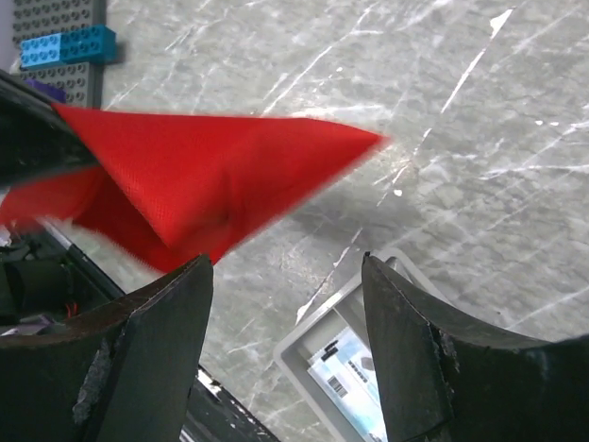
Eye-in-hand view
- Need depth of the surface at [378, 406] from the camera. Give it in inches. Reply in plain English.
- Relative to the camera, the surface at [378, 406] sits at a depth of 12.4 in.
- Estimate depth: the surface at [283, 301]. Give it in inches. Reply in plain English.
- In camera coordinates, the surface at [283, 301] has a depth of 14.0 in.
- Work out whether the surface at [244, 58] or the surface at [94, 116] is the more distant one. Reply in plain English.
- When the surface at [244, 58] and the surface at [94, 116] are compared by camera distance, the farther is the surface at [244, 58].
